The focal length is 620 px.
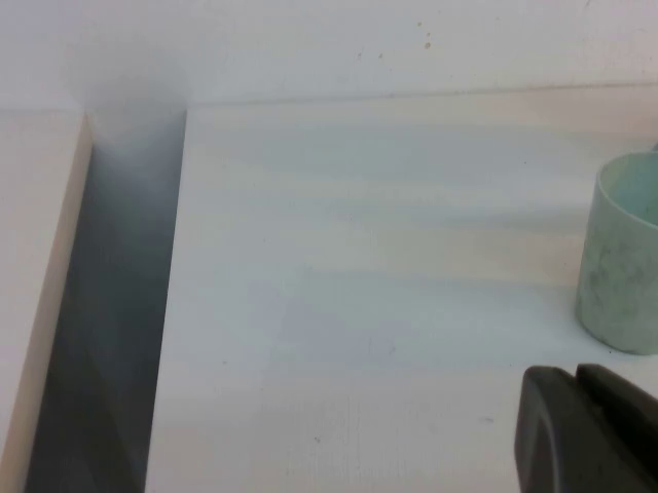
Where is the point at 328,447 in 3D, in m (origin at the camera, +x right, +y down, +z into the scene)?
(0.002, 0.093, 0.300)

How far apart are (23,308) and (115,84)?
0.966 ft

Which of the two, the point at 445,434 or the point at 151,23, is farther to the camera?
the point at 151,23

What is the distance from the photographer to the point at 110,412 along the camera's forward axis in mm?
853

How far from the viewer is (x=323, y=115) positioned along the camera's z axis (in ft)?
1.951

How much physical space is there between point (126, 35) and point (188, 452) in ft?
1.396

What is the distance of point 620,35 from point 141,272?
1.866 ft

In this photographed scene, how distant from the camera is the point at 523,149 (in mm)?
534

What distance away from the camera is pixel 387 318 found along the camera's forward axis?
1.215 feet

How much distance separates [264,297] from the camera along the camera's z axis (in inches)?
15.19

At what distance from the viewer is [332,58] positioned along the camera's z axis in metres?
0.602

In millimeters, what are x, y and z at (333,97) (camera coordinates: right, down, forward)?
(9, -159, 625)

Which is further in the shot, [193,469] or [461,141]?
[461,141]

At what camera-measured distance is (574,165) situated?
510 mm

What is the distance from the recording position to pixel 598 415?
0.299ft

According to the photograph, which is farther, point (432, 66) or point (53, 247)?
point (432, 66)

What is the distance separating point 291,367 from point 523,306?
0.147 metres

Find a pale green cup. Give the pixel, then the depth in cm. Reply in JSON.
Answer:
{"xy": [623, 267], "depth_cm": 30.1}
